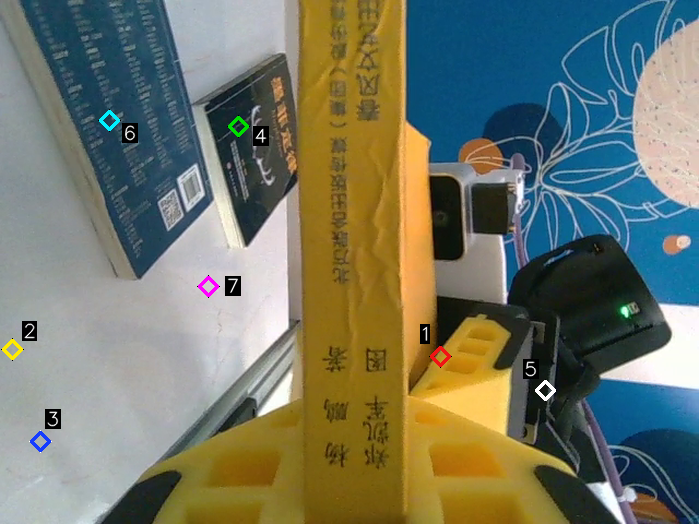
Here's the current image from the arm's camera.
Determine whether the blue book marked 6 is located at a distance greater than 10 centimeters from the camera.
yes
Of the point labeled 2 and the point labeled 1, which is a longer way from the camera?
point labeled 2
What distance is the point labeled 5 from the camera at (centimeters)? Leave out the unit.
19
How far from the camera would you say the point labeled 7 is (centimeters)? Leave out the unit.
41
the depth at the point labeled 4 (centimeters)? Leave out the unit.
42
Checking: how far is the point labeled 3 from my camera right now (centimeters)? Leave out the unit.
24
